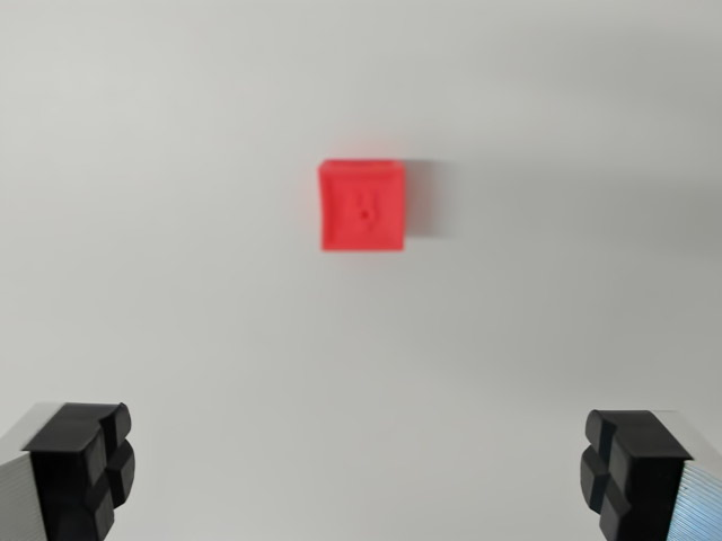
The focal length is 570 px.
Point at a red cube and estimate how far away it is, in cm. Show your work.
Location: (362, 192)
Edge pixels: (322, 205), (404, 205)
Size in pixels = 404 − 322 = 82 px
Actual size ≈ 5.2 cm
Distance = focal length × actual size ÷ size in pixels = 570 × 5.2 ÷ 82 = 36.1 cm
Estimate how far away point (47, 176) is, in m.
0.401
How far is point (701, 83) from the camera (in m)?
0.384
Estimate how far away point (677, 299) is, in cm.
42.6
